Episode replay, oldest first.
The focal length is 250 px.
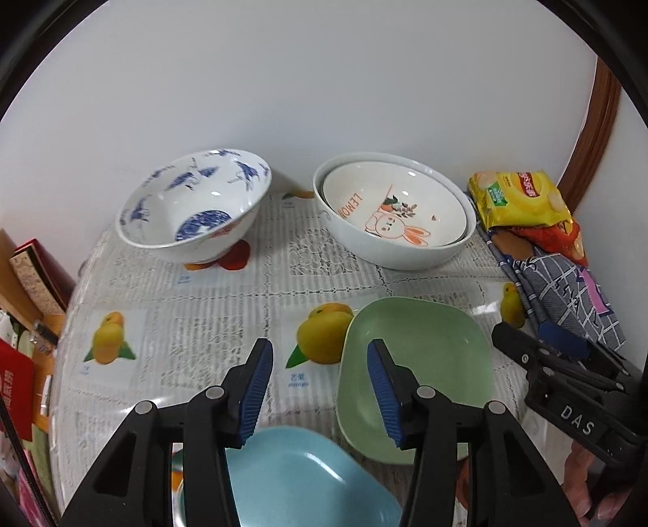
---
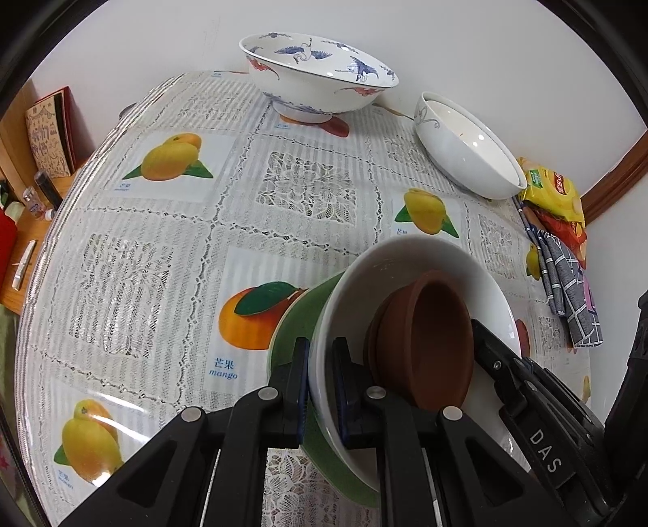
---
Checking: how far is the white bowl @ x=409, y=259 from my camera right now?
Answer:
approx. 11.6 cm
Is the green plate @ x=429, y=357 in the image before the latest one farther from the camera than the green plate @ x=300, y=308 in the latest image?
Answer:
yes
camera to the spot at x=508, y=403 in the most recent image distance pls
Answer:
approx. 8.8 cm
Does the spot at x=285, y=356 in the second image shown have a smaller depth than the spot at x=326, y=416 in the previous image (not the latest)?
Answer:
yes
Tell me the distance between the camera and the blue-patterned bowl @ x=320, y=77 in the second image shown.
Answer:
approx. 15.3 cm
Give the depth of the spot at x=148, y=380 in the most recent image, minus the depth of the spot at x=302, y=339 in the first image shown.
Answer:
-9.8 cm
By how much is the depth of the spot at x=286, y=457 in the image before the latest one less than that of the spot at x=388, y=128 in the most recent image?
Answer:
14.2 cm
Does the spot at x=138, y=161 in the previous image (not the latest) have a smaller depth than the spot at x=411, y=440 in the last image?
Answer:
no
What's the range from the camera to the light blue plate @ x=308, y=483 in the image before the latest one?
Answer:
approx. 13.7 cm
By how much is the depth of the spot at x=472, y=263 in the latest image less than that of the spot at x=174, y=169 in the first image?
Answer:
14.5 cm
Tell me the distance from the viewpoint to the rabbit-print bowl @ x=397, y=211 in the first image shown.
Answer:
approx. 31.9 cm
